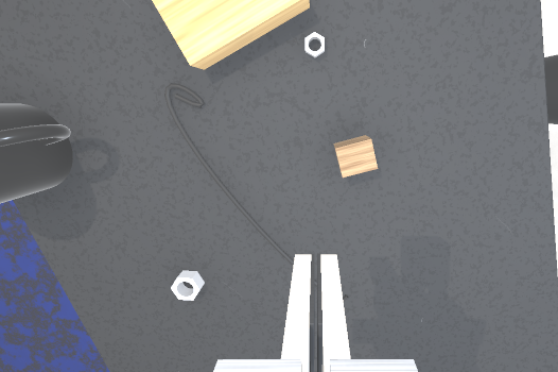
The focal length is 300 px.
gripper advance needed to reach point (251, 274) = 7.1 in
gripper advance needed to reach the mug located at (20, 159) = 5.3 in
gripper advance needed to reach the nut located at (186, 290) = 6.9 in
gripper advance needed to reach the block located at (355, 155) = 5.9 in
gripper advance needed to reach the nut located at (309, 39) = 6.9 in
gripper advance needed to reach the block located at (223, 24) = 6.1 in
